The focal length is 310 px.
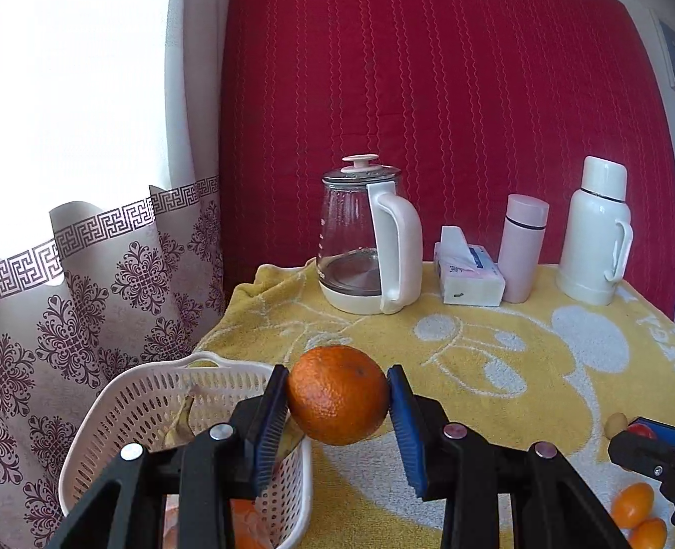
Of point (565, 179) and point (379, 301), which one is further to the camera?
point (565, 179)

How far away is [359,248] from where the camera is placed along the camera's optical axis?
0.397 metres

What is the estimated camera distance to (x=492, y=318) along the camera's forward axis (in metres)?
0.379

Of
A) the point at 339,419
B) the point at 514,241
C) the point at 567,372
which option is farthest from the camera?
the point at 514,241

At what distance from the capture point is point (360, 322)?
398mm

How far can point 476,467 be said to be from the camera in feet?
0.194

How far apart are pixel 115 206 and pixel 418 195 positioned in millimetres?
717

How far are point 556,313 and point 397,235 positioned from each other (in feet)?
0.885

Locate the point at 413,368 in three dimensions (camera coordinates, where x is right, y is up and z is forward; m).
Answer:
(0.079, -0.096, 0.300)

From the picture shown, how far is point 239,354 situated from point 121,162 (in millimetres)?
447

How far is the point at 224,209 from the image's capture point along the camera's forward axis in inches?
35.38

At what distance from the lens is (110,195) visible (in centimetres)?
42.5

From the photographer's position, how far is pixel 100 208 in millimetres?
417

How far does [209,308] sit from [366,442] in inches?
25.04

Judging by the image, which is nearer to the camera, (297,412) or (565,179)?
(297,412)

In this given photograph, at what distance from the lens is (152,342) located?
1.748 feet

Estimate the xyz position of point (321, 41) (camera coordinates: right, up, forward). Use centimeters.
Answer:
(-4.7, 71.2, 73.9)

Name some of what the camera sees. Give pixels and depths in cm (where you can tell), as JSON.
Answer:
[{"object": "orange", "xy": [336, 394], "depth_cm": 9.7}, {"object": "red quilted backrest", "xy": [439, 93], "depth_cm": 73.7}, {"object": "white thermos", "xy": [593, 234], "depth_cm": 36.3}, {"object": "glass kettle", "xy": [364, 249]}, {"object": "white basket", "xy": [138, 394], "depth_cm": 20.6}, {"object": "pink flask", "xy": [522, 249], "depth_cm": 38.3}]
